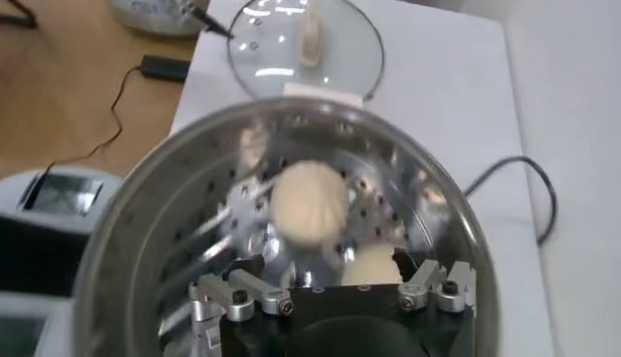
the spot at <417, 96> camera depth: 0.546 metres
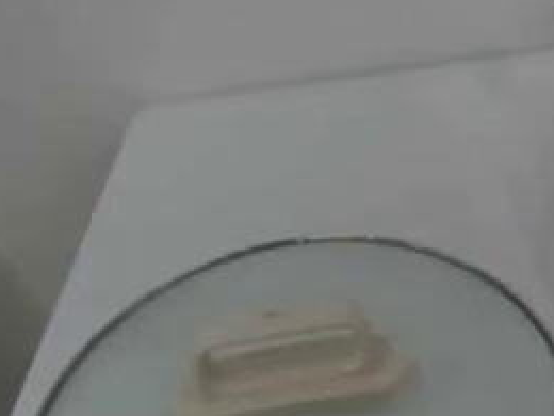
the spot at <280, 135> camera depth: 0.585 metres
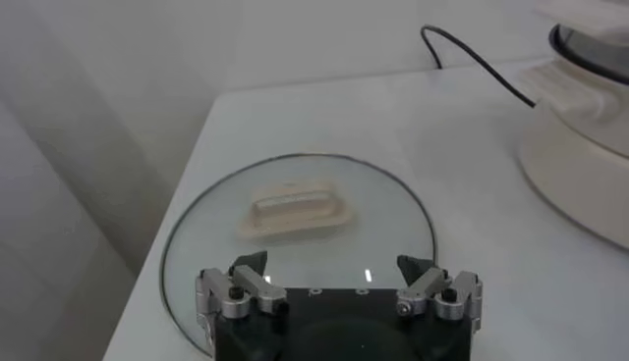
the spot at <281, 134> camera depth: 0.485 metres
